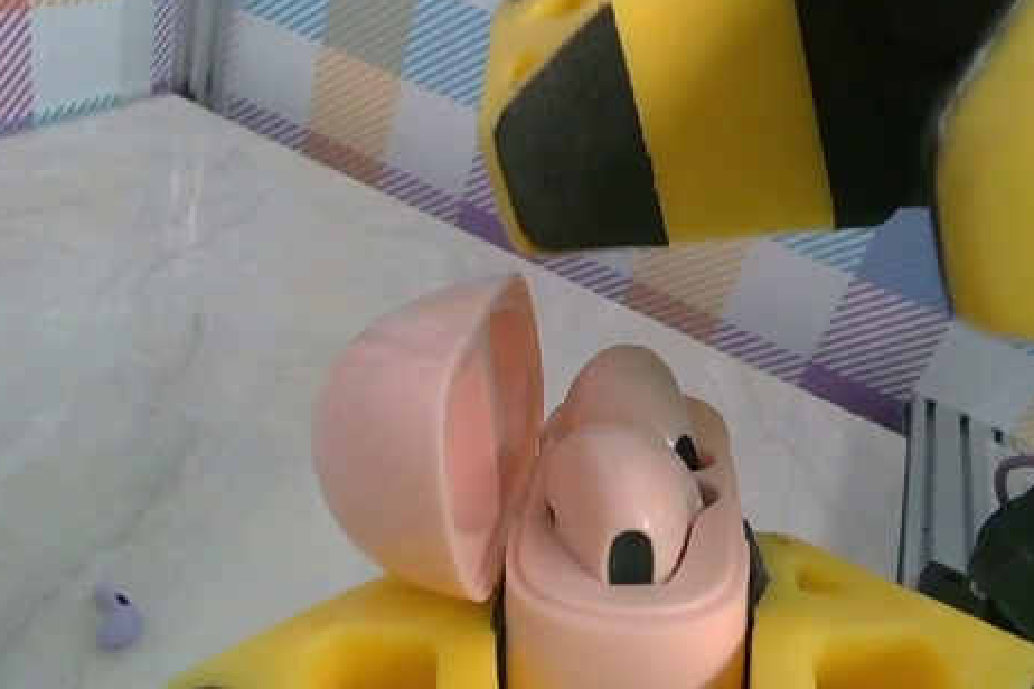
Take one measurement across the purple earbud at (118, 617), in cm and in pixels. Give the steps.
Actual size ≈ 2.4 cm
Edges: (117, 588), (120, 648)
Size in pixels = √((120 − 117)² + (648 − 588)²) = 60 px
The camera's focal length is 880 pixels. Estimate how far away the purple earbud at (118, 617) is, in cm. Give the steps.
Distance = focal length × actual size / size in pixels = 880 × 2.4 / 60 = 35.2 cm
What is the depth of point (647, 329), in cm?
70.5
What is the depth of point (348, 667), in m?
0.068
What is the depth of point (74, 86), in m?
0.741
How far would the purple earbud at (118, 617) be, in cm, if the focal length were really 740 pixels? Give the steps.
Distance = focal length × actual size / size in pixels = 740 × 2.4 / 60 = 29.6 cm
